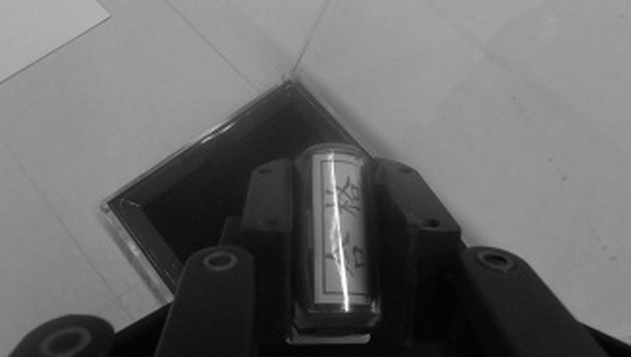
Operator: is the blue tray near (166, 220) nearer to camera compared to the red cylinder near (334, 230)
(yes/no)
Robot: no
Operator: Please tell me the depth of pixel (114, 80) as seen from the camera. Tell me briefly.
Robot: Depth: 17.2 centimetres.
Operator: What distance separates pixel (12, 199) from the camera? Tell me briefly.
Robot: Looks like 14.9 centimetres.
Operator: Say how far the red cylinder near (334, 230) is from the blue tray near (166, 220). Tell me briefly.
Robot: About 6.9 centimetres, straight-line.
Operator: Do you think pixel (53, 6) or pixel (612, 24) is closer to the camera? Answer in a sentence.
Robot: Pixel (53, 6) is in front.
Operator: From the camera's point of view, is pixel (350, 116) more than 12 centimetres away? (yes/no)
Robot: yes
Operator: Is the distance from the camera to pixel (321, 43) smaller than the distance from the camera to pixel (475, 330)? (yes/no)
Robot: no
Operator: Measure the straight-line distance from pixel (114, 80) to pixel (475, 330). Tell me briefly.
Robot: 16.7 centimetres or so.
